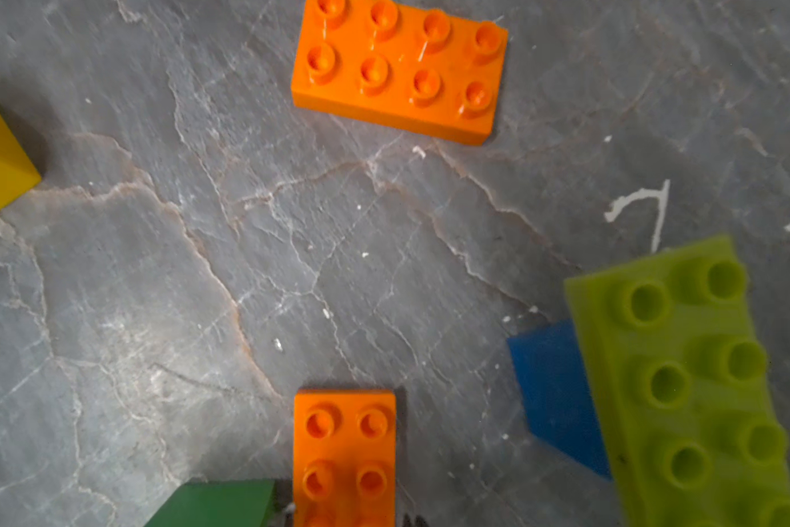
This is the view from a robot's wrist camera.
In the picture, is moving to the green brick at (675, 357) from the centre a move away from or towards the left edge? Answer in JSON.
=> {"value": "away from"}
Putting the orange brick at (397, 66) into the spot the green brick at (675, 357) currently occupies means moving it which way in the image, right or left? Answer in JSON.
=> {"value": "right"}
